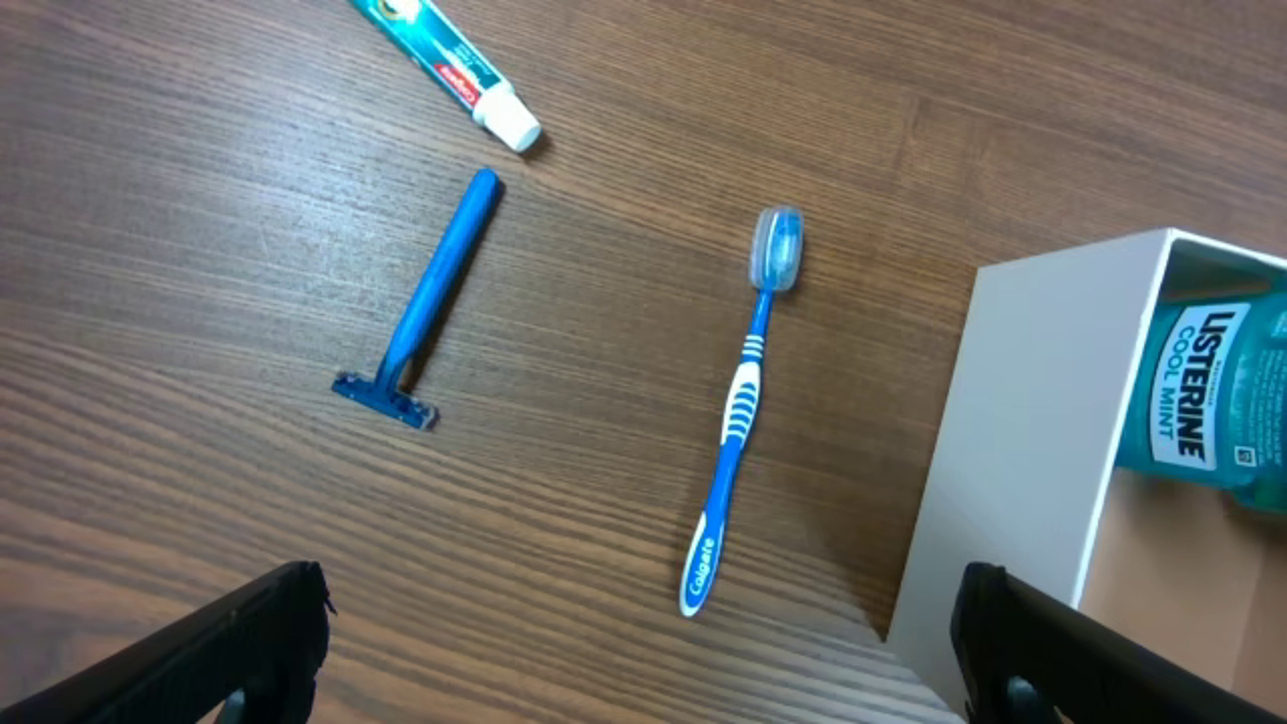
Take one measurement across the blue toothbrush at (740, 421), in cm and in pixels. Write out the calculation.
Actual span ~ 18.2 cm
Edge pixels: (700, 609), (786, 207)
Span in the image = sqrt((786 - 700)**2 + (609 - 207)**2) = 411 px
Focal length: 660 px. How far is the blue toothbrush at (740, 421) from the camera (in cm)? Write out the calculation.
Distance = focal length * actual span / span in the image = 660 * 18.2 / 411 = 29.2 cm
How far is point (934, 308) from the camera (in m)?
0.31
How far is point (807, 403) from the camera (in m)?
0.30
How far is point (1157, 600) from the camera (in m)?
0.32
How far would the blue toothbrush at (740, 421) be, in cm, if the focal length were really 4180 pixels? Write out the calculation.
Distance = focal length * actual span / span in the image = 4180 * 18.2 / 411 = 185.1 cm
